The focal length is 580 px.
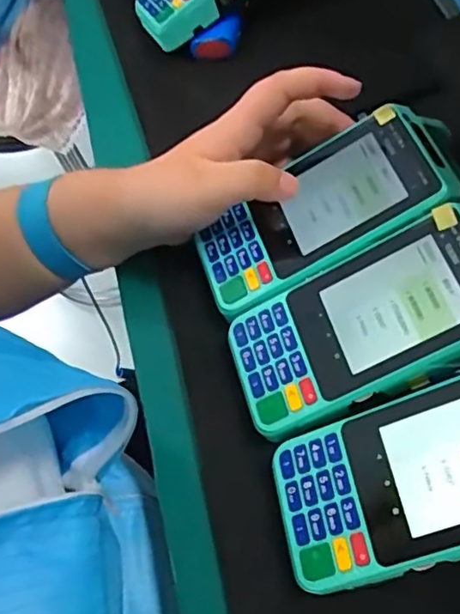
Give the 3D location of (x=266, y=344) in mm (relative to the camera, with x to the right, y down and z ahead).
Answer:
(21, 21, 311)

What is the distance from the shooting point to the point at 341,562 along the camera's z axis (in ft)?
0.804

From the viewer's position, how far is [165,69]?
0.472 meters

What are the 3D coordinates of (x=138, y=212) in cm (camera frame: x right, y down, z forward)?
(-5.1, -5.4, 35.0)

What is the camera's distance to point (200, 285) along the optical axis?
365 mm

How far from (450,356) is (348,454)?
6.7cm

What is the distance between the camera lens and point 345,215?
0.318 m

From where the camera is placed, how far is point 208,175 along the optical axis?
31.8 cm

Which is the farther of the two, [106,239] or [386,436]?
[106,239]

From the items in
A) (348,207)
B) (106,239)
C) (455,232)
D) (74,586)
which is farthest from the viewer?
(106,239)

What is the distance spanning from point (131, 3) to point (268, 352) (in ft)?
1.166

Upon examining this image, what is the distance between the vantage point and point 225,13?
0.459 m

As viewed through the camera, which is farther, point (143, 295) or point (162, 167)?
point (143, 295)

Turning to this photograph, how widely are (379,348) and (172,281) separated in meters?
0.150

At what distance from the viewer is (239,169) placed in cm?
31.1

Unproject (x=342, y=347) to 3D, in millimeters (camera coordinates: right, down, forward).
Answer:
(58, 21, 289)

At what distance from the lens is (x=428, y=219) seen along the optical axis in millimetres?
293

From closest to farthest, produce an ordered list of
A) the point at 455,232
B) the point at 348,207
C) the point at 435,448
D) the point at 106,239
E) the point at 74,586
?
the point at 74,586 < the point at 435,448 < the point at 455,232 < the point at 348,207 < the point at 106,239

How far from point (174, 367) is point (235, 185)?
0.377 feet

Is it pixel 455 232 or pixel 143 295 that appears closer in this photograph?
pixel 455 232

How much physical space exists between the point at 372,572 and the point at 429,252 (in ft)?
0.510

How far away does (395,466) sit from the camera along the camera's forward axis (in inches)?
9.97

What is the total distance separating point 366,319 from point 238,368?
0.076m
